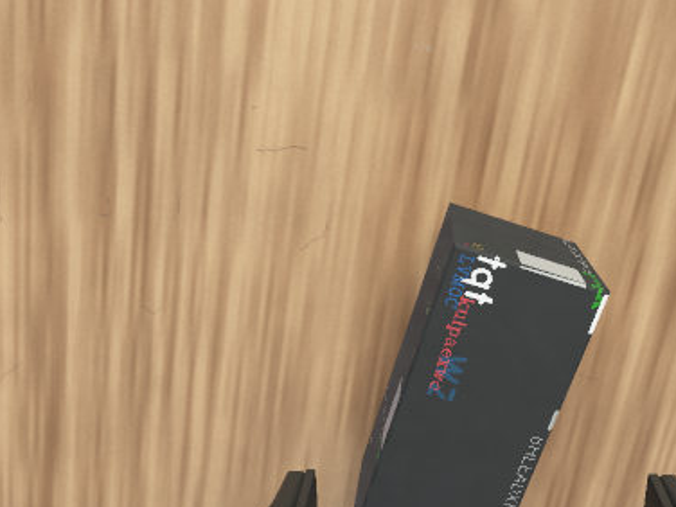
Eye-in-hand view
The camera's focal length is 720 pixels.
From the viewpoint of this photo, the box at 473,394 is 17.0 centimeters away.
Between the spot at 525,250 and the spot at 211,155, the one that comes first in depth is the spot at 525,250.
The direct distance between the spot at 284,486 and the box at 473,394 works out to 5.0 centimeters.
